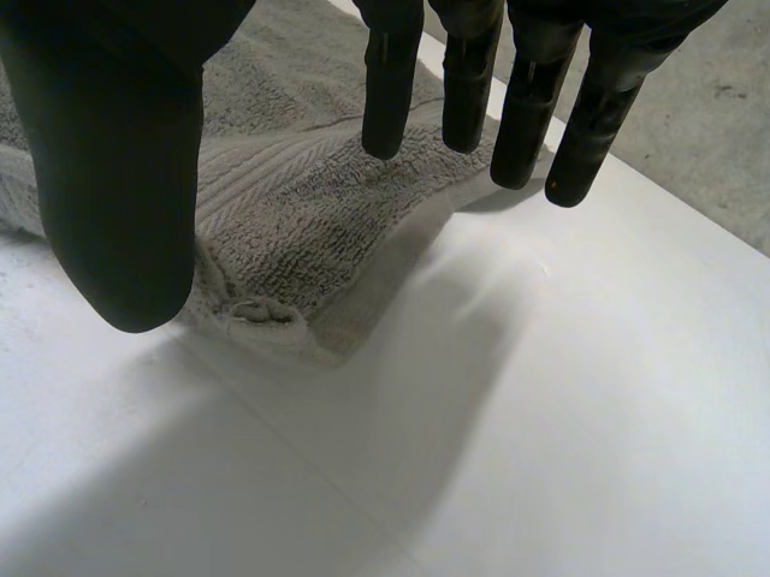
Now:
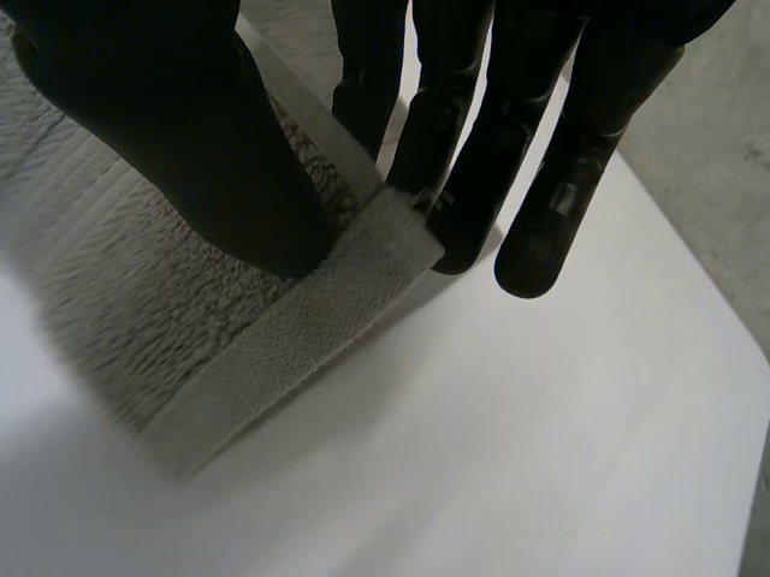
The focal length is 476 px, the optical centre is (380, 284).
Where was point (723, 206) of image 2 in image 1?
[712, 151]
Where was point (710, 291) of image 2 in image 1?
[736, 243]
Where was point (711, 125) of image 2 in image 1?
[668, 75]
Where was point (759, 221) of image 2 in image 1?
[757, 154]
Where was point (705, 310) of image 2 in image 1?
[744, 263]
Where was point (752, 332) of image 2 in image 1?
out of view
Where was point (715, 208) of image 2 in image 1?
[704, 157]
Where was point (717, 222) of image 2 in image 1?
[713, 170]
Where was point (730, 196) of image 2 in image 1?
[716, 139]
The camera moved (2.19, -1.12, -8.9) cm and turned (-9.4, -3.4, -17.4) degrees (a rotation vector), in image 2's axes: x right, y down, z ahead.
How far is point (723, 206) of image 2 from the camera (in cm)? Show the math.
Same point in image 1: (712, 151)
Lens distortion: small
Without the rotation = (712, 151) rotated by (9.4, 3.4, 17.4) degrees = (812, 178)
Shift in x = 812 - 723 = 89 px
Pixels from centre = 812 - 380 = 432 px
Depth = (focal length · move right - pixels from centre · move ahead) / shift = (476 · 2.19 - 432 · (-8.9)) / 89 = (1042.44 - (-3844.8)) / 89 = 4887.24 / 89 = 54.9 cm
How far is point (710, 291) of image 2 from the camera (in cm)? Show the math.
Same point in image 1: (736, 243)
Lens distortion: small
Without the rotation = (736, 243) rotated by (9.4, 3.4, 17.4) degrees = (793, 281)
Shift in x = 793 - 710 = 83 px
Pixels from centre = 793 - 380 = 413 px
Depth = (focal length · move right - pixels from centre · move ahead) / shift = (476 · 2.19 - 413 · (-8.9)) / 83 = (1042.44 - (-3675.7)) / 83 = 4718.14 / 83 = 56.8 cm
